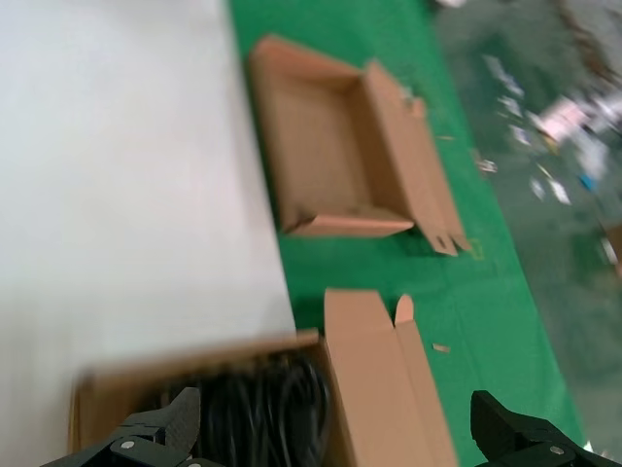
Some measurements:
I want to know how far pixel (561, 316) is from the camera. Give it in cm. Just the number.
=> 248.7
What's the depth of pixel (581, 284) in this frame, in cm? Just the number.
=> 285.0
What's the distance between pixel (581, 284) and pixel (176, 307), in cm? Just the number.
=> 333.5
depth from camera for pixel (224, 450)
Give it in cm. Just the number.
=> 26.5
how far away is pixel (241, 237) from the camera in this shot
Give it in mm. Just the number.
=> 379
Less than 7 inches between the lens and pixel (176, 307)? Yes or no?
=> No.
